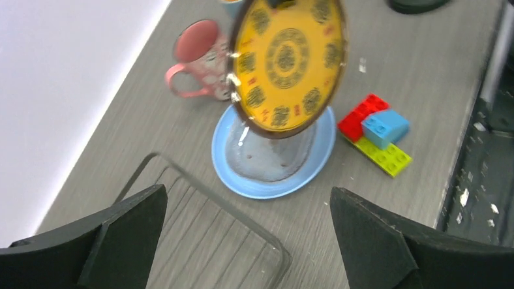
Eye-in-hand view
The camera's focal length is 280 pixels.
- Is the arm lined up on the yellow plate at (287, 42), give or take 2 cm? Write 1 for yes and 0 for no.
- 0
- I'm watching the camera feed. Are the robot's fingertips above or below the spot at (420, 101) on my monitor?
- below
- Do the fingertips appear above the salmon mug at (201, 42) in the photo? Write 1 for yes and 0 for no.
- 0
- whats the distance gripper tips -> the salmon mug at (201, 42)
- around 37.4 cm
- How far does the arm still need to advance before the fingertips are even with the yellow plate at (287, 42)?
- around 18.6 cm
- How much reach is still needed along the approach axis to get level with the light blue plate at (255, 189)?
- around 14.9 cm
